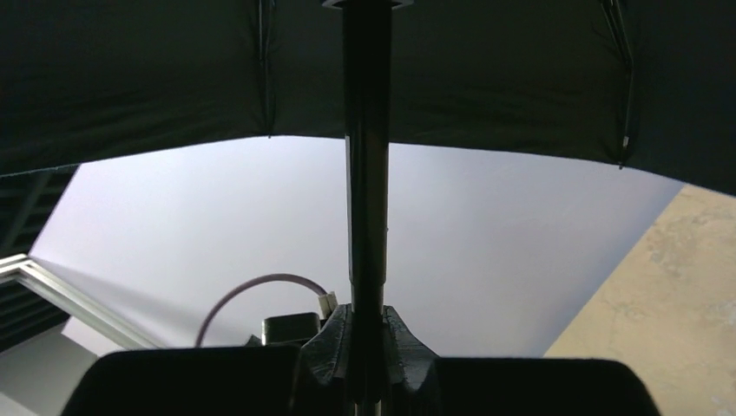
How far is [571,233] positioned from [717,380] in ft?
1.002

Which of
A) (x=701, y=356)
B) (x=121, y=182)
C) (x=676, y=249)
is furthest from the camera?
(x=121, y=182)

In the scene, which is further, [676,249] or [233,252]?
[233,252]

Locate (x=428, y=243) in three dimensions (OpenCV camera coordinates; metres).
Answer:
(0.100, 0.058, 0.707)

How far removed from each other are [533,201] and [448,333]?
0.298m

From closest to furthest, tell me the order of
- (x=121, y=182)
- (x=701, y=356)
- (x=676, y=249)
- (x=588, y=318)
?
(x=701, y=356) < (x=676, y=249) < (x=588, y=318) < (x=121, y=182)

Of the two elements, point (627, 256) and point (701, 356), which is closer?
point (701, 356)

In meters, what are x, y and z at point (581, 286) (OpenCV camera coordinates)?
(0.383, 0.136, 0.694)

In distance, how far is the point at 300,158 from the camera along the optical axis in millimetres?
678

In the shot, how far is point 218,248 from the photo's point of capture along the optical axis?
0.719 metres

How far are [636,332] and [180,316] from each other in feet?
2.626

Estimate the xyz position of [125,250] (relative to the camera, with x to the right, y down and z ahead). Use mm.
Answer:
(-491, 75, 735)

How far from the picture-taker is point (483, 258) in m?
0.704

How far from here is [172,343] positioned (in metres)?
0.759

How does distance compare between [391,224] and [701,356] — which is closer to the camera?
[701,356]

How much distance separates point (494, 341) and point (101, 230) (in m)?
0.799

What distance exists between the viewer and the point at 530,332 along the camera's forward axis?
0.718m

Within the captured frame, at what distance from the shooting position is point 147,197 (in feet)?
2.341

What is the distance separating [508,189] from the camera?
0.680 metres

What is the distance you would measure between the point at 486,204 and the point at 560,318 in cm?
26.0

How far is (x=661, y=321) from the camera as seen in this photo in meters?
0.519

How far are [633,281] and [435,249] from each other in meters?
0.327

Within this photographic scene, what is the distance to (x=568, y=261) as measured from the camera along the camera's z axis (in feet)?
2.263
